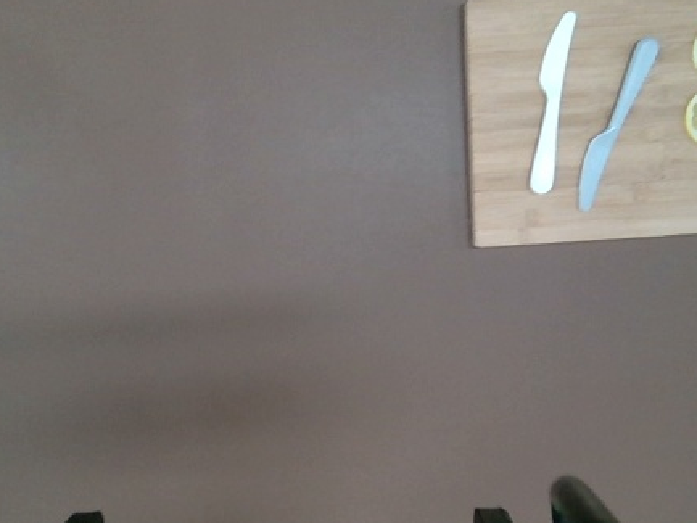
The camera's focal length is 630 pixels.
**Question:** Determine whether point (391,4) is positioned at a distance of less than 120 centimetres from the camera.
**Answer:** Yes.

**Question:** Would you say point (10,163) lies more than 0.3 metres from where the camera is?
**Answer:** Yes.

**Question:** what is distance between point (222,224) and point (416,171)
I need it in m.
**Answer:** 0.200 metres.

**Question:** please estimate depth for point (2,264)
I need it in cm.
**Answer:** 62.2 centimetres.

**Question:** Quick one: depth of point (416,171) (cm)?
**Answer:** 62.9 centimetres.

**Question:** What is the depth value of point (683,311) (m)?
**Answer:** 0.650 metres.

